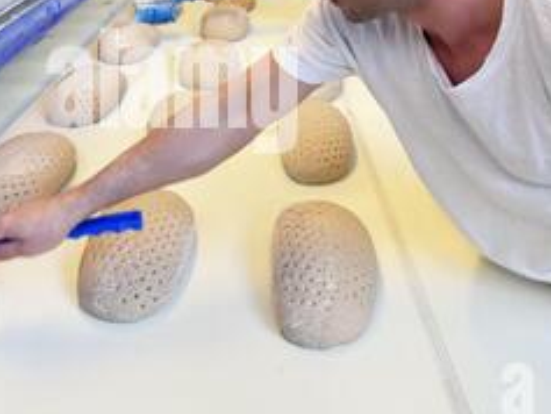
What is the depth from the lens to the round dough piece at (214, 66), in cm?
150.9
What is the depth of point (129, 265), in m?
0.847
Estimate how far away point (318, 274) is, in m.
0.818
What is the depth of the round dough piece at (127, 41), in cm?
167.3
